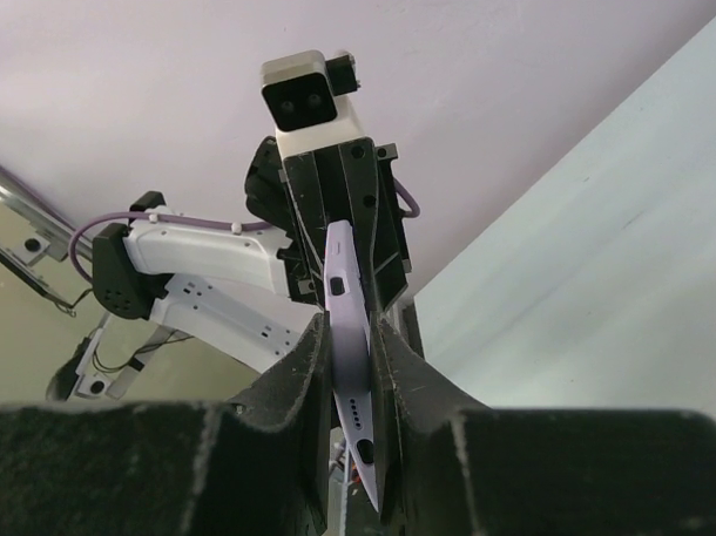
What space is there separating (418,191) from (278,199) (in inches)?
17.77

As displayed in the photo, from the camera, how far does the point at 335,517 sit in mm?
590

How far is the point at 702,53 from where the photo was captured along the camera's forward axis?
1.945ft

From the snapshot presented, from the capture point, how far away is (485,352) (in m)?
0.559

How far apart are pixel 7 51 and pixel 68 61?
0.311ft

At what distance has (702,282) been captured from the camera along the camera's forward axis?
38.4 cm

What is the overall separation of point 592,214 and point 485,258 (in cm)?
17.7

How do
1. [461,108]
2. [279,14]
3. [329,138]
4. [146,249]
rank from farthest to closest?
[461,108], [279,14], [146,249], [329,138]

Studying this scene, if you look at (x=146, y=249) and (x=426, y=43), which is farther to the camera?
(x=426, y=43)

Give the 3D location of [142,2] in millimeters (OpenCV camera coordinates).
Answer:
(-322, -397, 678)

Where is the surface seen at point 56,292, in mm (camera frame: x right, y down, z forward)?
(-570, 47, 860)

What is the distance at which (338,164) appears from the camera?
29.3 centimetres

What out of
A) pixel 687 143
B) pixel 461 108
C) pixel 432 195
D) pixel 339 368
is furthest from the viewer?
pixel 432 195

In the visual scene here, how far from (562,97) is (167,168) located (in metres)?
0.666

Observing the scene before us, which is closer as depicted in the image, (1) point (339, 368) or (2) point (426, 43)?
(1) point (339, 368)

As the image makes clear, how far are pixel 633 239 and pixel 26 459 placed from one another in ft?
1.795

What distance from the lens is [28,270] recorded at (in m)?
0.814

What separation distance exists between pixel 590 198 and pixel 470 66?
0.930ft

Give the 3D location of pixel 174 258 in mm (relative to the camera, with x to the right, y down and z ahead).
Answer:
(-189, -10, 470)

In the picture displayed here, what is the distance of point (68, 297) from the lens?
0.877 meters

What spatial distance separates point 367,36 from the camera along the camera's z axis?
2.269 ft

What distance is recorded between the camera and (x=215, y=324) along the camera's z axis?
528mm

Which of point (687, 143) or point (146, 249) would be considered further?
point (687, 143)
